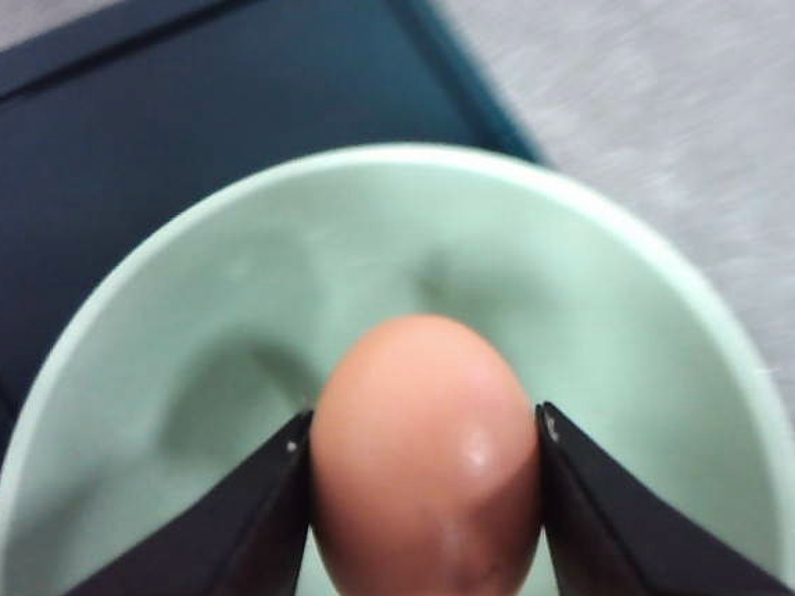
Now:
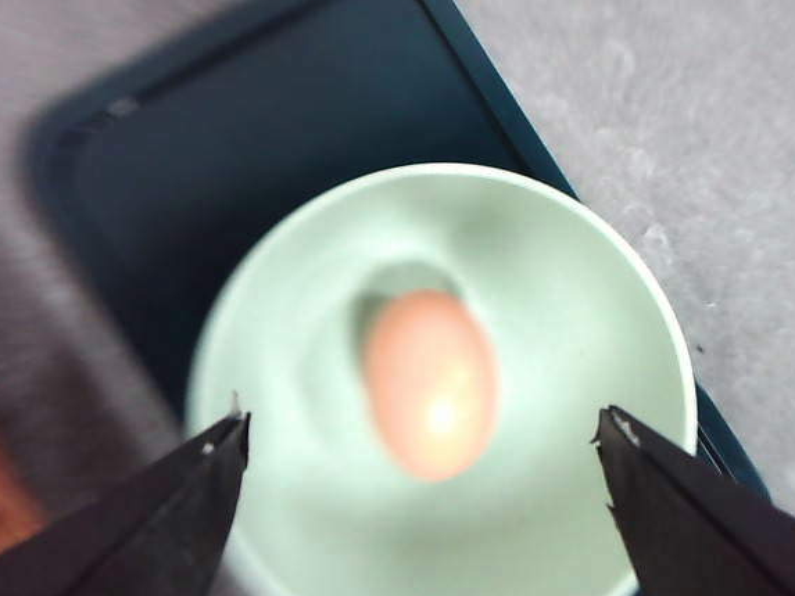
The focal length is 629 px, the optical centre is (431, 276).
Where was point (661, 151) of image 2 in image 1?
[692, 176]
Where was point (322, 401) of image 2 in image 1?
hidden
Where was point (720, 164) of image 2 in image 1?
[765, 191]
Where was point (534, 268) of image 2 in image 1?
[550, 309]
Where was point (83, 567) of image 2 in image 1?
on the gripper
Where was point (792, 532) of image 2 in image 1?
on the gripper
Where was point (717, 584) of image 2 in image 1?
on the gripper
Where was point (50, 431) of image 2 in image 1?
out of view
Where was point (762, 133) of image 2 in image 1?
out of view
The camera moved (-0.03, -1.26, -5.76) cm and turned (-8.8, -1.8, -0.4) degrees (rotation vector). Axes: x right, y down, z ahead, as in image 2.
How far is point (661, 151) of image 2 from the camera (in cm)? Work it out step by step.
Same point in image 1: (692, 176)
Lens distortion: small
With the camera's turn undone = (692, 176) rotated by (8.8, 1.8, 0.4) degrees = (727, 73)
Shift in y = 73 - 151 = -78 px
Pixels from centre = 73 - 276 = -203 px
Depth = (focal length · move down - pixels from centre · move ahead) / shift = (629 · (-1.26) - (-203) · (-5.76)) / (-78) = (-792.54 - 1169.28) / (-78) = -1961.82 / (-78) = 25.2 cm
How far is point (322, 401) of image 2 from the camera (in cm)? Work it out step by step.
Same point in image 1: hidden, so can't triangulate
Estimated depth ≈ 22.4 cm
